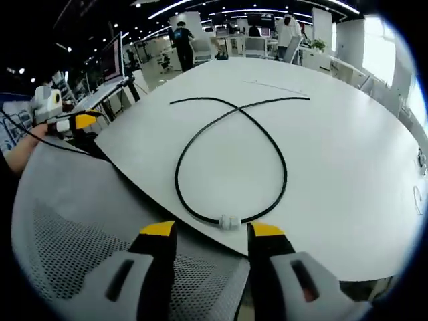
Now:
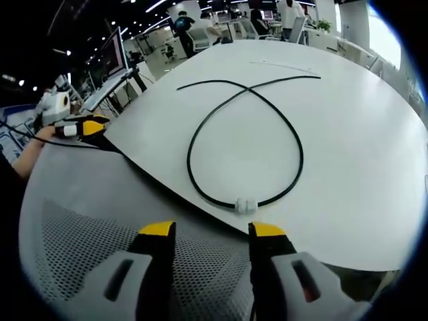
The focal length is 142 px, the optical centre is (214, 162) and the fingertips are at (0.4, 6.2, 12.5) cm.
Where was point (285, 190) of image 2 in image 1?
[269, 207]
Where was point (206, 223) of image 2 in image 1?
[190, 237]
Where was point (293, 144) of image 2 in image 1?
[278, 164]
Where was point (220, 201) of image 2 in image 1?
[205, 217]
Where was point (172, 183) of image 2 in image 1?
[159, 197]
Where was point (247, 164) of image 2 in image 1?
[232, 182]
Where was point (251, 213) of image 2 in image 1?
[234, 229]
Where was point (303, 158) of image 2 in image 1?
[286, 177]
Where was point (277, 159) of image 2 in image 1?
[261, 179]
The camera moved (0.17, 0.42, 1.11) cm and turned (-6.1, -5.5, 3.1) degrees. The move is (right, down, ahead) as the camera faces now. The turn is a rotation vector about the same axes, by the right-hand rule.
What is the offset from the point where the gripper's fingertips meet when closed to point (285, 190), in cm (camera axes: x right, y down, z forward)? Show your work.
Match in image 1: (269, 207)
Lens distortion: small
Corrected for the turn = (269, 207) rotated by (6.1, 5.5, -3.1) degrees = (286, 189)
Parallax in x = 286 - 285 = 1 px, too small to triangulate
Depth: about 19.8 cm
Right of the camera: about 11.1 cm
Down from the camera: about 4.3 cm
From the fingertips = (right, down, depth) - fingertips = (11.1, 4.3, 19.8) - (0.4, 6.2, 12.5) = (10.7, -1.9, 7.3) cm
Between the fingers? no
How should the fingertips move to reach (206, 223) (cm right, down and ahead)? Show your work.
Match in image 1: (190, 237)
Lens distortion: too large to triangulate
Depth: about 21.3 cm
Right of the camera: about -1.4 cm
Down from the camera: about 9.8 cm
From the fingertips = (right, down, depth) - fingertips = (-1.4, 9.8, 21.3) - (0.4, 6.2, 12.5) = (-1.8, 3.6, 8.8) cm
Between the fingers? no
